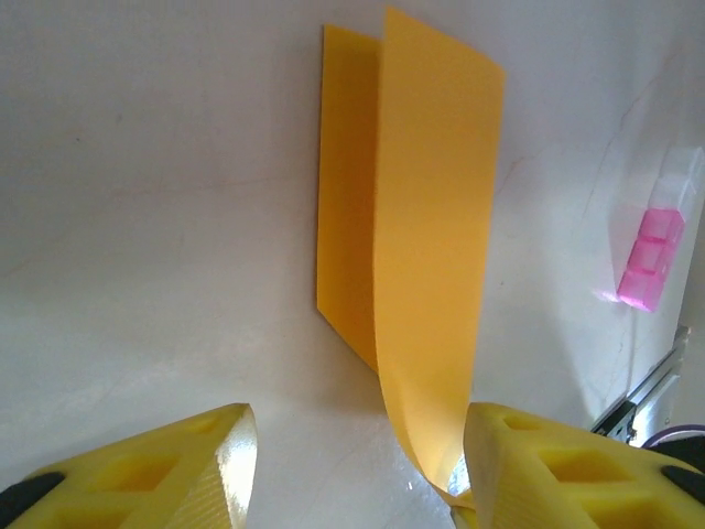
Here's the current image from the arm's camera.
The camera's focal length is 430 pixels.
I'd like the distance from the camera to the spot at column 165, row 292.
Roughly 128 mm from the viewpoint.
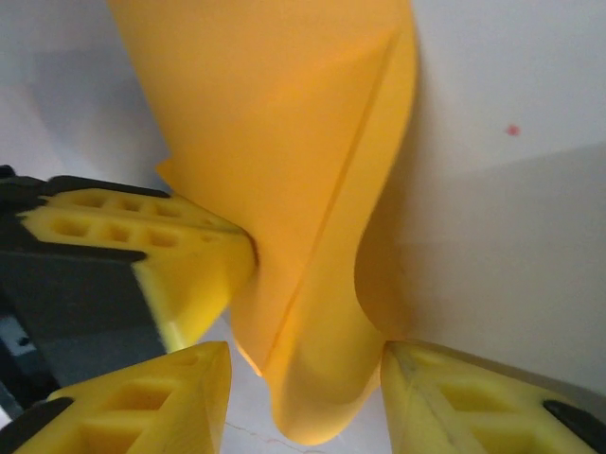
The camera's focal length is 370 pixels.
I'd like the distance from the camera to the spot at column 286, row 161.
Roughly 99 mm from the viewpoint.
